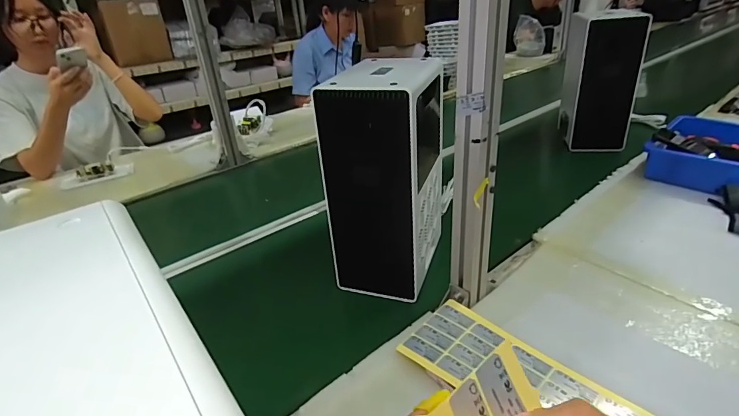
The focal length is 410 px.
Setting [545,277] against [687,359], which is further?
[545,277]

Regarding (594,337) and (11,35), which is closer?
(594,337)

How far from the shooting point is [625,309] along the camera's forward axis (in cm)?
61.1

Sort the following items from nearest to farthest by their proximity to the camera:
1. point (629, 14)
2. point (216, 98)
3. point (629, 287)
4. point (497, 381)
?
1. point (497, 381)
2. point (629, 287)
3. point (629, 14)
4. point (216, 98)

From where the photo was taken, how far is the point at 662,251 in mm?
729

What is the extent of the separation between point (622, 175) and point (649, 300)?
1.485 feet

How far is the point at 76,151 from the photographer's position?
1.421m

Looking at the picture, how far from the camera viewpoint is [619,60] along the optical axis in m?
1.054

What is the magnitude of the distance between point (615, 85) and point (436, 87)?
0.695 m

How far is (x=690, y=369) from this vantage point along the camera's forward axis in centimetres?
51.8

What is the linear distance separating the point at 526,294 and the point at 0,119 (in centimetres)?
157.4

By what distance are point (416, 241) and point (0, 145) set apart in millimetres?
1368

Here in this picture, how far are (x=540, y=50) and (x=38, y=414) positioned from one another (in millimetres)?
2736

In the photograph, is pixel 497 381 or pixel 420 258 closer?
pixel 497 381

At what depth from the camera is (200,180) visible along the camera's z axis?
1.215 metres

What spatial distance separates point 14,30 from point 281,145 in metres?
0.821

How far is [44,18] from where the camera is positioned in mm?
1244

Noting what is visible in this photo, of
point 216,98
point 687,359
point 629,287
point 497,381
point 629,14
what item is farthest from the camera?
point 216,98

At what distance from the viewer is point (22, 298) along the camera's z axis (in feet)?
0.756

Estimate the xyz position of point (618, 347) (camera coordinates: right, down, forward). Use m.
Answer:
(0.343, 0.192, 0.567)

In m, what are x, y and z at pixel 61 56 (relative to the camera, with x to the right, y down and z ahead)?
(-0.839, -0.414, 1.121)

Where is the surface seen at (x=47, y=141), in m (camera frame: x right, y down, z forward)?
(-0.960, -0.197, 1.226)

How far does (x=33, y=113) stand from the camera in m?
1.321
